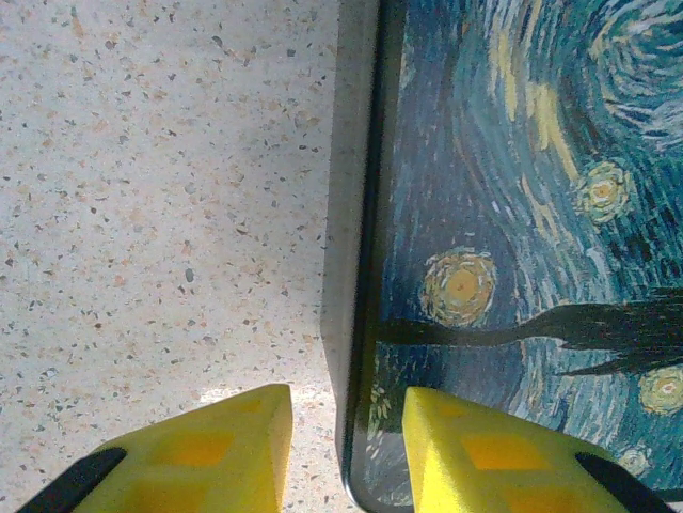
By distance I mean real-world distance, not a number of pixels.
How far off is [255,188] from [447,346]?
0.101 m

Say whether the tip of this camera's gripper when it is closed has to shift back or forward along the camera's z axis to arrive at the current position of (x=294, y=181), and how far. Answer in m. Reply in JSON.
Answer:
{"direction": "forward", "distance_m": 0.068}

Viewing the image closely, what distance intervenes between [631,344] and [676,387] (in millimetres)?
19

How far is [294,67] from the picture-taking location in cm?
15.2

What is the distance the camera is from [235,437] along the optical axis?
6.8cm

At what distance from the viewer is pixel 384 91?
0.075m

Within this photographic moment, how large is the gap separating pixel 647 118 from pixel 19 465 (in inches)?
9.71

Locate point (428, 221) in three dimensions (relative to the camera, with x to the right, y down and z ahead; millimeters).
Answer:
(17, -7, 82)

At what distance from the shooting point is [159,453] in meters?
0.063

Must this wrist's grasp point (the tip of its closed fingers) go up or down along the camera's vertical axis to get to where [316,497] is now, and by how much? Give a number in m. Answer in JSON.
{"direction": "down", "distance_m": 0.081}

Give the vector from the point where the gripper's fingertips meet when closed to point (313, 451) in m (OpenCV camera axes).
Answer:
(-0.014, 0.056, 0.098)

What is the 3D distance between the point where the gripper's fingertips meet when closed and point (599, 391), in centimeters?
6.1

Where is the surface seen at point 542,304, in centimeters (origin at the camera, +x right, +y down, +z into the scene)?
(4.4, 1.1, 9.1)

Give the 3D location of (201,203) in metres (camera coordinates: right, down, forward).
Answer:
(-0.054, -0.020, 0.158)

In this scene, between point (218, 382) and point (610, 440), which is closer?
point (610, 440)

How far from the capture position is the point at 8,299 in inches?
6.18

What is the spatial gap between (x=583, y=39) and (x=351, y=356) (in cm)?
7.7

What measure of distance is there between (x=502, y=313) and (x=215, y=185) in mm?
114

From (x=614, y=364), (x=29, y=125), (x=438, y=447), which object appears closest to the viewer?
(x=438, y=447)

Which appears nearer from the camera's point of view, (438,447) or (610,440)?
(438,447)

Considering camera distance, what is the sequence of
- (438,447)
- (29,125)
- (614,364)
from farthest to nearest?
(29,125) → (614,364) → (438,447)

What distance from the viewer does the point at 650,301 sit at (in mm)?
94

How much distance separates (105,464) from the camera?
0.060m

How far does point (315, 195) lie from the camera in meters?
0.163

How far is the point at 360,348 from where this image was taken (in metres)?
0.087

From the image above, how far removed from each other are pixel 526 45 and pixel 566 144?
2.1cm

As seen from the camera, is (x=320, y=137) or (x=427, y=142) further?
(x=320, y=137)
